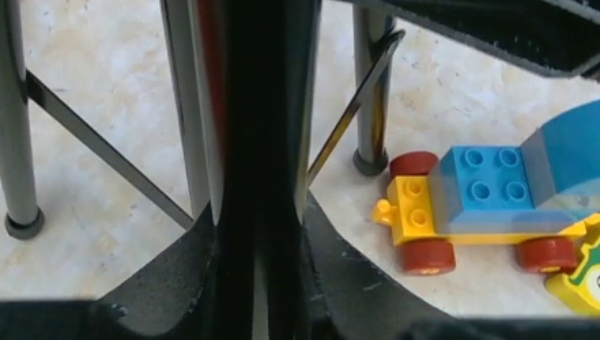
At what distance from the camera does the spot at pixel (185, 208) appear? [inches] 12.4 inches
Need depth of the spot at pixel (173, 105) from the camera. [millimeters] 337 millimeters
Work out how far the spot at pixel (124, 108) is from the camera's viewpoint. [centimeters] 33.3 centimeters
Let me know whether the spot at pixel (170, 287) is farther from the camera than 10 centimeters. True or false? false
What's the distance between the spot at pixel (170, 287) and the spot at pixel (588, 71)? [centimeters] 11.2 centimeters
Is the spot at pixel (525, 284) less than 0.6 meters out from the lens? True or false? true
